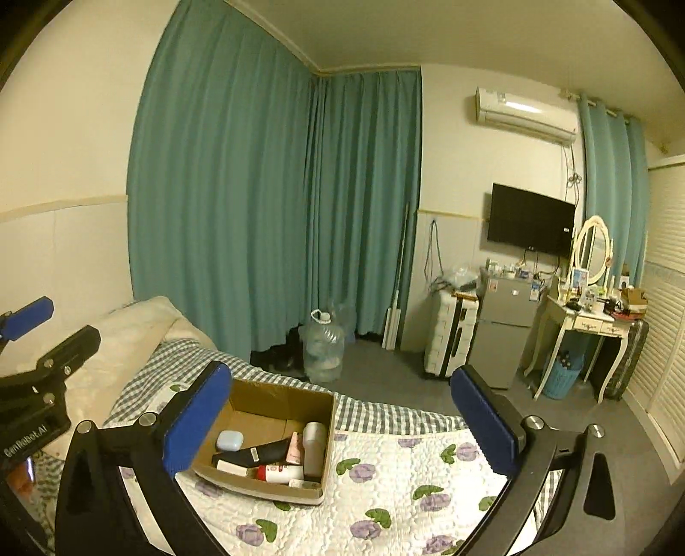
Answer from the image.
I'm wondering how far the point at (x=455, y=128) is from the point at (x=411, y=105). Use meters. 0.43 metres.
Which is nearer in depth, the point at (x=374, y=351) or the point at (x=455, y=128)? The point at (x=455, y=128).
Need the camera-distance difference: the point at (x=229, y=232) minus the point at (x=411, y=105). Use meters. -0.38 metres.
